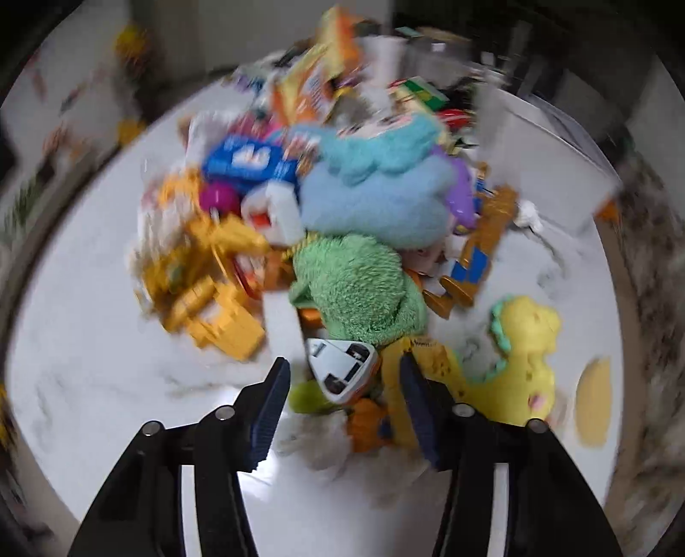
Confirm or deny: the white toy car at [342, 364] is wider than 0.01 meters.
Answer: yes
Looking at this picture, how long is the green plush at [355, 291]?
Answer: 0.07 meters
